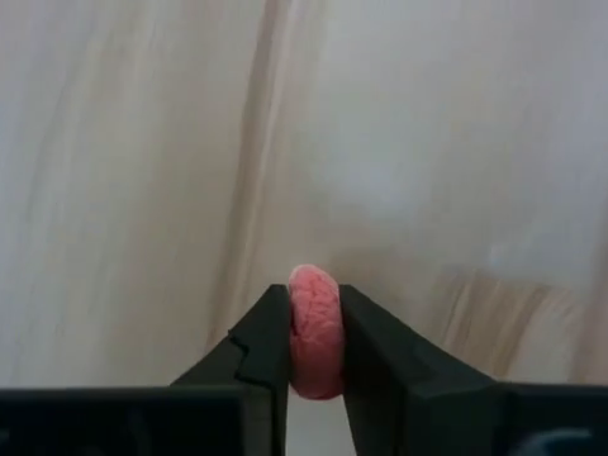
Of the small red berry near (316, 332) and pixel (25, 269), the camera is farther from pixel (25, 269).
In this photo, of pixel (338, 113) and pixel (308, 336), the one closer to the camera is pixel (308, 336).
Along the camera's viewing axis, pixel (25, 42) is 116 mm out.
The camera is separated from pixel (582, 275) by 125 mm.
